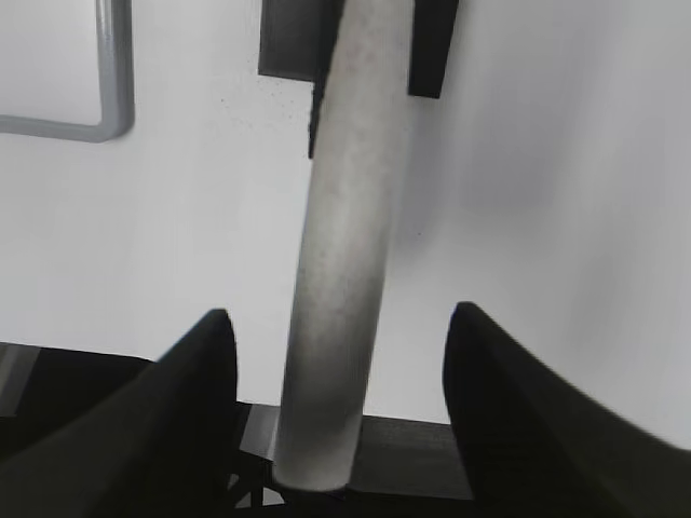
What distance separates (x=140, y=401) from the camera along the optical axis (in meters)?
0.080

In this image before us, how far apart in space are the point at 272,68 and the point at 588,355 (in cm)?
22.3

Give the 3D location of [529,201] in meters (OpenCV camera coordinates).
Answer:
(0.086, -0.018, 0.252)

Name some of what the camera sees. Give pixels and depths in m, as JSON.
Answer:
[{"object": "knife handle", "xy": [346, 247], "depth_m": 0.102}]

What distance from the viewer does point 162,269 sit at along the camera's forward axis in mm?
267

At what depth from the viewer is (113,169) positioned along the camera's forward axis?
0.245 m

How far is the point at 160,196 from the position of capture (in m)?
0.250

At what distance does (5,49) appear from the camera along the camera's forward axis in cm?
21.7

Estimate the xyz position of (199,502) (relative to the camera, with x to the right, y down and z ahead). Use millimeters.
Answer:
(-26, 46, 94)

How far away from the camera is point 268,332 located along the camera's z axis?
0.933 ft

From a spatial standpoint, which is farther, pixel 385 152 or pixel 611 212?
pixel 611 212

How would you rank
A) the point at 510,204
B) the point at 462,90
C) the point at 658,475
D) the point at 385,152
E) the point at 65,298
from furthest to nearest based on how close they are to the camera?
the point at 65,298
the point at 510,204
the point at 462,90
the point at 385,152
the point at 658,475

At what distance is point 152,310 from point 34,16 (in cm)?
14.4

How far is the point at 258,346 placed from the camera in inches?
11.35

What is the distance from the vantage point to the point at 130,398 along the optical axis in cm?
8.2

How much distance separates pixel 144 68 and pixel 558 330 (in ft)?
0.788

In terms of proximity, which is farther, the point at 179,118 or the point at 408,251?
the point at 408,251

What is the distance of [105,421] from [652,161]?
24.9 cm
